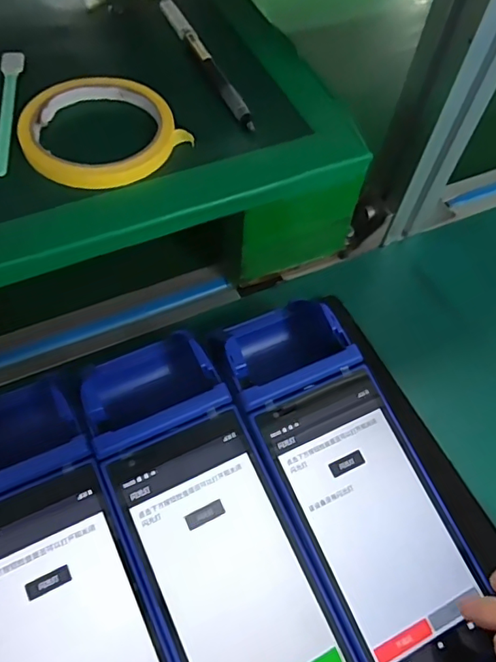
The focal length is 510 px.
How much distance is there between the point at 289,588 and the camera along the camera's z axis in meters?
0.26

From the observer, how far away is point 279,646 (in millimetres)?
250

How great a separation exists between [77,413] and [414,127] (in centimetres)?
28.1

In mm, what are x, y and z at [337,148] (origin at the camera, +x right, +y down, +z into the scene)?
(58, -119, 333)

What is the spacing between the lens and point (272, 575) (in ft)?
0.86

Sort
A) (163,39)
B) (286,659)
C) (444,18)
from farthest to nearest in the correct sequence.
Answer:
(163,39)
(444,18)
(286,659)

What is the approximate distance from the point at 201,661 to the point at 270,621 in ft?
0.12

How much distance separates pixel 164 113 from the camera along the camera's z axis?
320 millimetres

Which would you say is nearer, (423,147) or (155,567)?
(155,567)

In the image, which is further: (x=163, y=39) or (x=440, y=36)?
(x=163, y=39)

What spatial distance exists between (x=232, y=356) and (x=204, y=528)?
0.308ft

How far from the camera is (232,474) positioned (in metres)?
0.28

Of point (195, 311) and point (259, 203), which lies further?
point (195, 311)

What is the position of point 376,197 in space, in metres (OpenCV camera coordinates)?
(0.102, -0.105, 0.405)

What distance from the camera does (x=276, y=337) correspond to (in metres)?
0.35

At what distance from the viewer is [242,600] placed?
0.843 feet

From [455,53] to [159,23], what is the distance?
0.22 metres

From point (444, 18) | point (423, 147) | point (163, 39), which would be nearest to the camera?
point (444, 18)

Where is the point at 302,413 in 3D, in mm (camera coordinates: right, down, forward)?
(32, 48, 293)

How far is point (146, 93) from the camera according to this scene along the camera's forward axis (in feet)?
1.07

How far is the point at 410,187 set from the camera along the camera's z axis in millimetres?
371

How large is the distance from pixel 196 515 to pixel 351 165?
0.767ft

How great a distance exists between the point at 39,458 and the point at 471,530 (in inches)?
10.07
